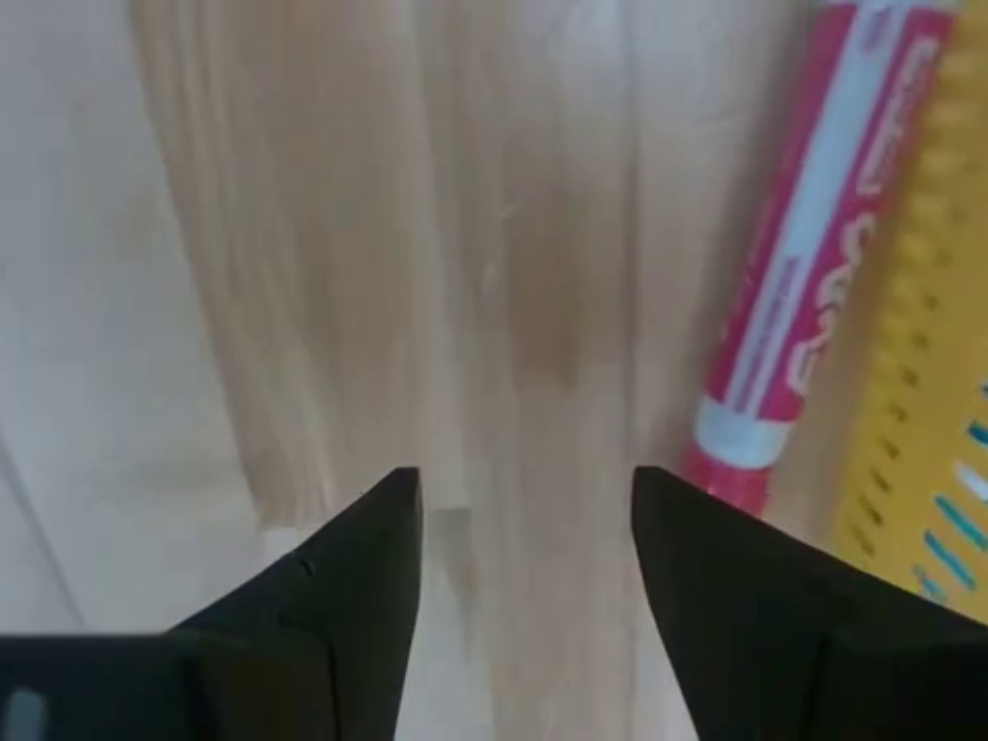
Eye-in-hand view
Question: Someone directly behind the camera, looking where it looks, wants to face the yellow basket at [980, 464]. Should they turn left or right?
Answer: right

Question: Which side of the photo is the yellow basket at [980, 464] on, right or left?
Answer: right

